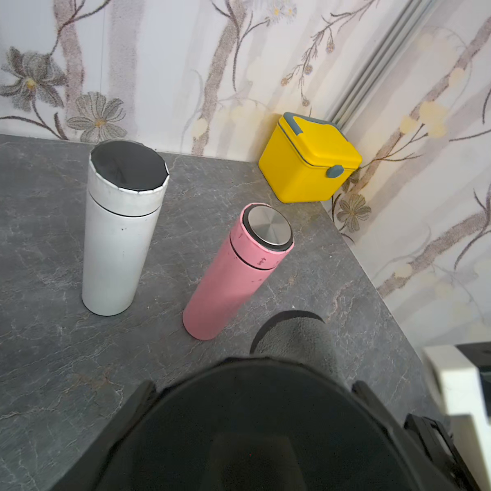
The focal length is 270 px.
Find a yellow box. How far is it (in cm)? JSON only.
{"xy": [309, 161], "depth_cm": 62.3}
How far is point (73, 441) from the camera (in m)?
0.282
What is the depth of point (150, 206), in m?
0.242
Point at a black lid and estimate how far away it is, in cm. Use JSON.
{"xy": [129, 164], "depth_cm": 23.4}
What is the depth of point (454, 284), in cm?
62.3
